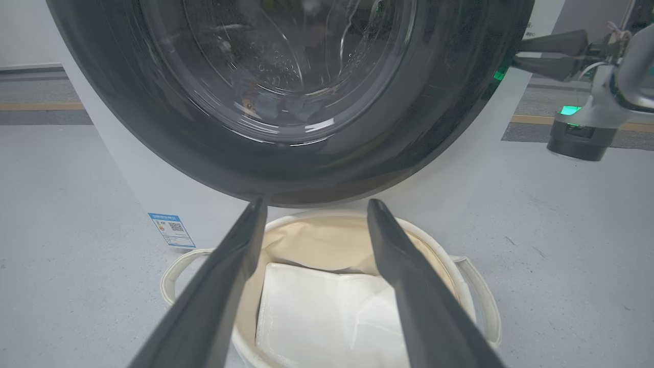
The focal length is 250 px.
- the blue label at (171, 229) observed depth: 53cm
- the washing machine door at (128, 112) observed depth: 31cm
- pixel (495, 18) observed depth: 22cm
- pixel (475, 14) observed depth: 22cm
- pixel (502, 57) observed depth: 23cm
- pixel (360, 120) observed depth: 33cm
